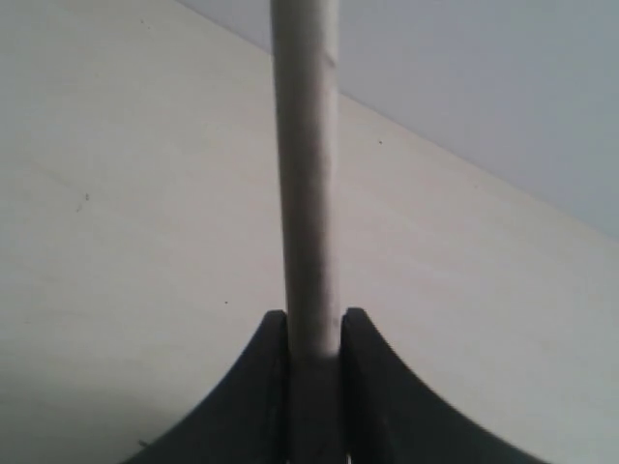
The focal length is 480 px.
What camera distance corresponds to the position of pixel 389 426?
6.9 centimetres

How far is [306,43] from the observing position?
75 millimetres

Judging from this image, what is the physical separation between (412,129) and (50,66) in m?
0.342

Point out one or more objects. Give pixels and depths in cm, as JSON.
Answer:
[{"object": "handle", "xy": [308, 174], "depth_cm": 8.2}]

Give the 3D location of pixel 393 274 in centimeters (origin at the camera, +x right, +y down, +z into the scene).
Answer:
(5.7, 4.1, 32.1)

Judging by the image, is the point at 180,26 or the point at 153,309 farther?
the point at 180,26

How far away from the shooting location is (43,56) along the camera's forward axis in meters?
0.296

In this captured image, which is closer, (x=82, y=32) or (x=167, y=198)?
(x=167, y=198)

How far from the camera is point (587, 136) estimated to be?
1.602 ft

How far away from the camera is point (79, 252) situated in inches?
8.47

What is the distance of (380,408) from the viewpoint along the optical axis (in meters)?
0.075

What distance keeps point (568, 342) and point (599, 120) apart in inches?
9.27

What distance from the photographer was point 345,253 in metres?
0.311

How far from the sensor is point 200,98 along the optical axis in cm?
35.5

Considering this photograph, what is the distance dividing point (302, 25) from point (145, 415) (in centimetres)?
16.2

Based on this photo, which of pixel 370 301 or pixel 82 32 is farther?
pixel 82 32

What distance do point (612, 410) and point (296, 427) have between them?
336 millimetres

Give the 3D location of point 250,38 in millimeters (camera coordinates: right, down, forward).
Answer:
(-56, -169, 461)
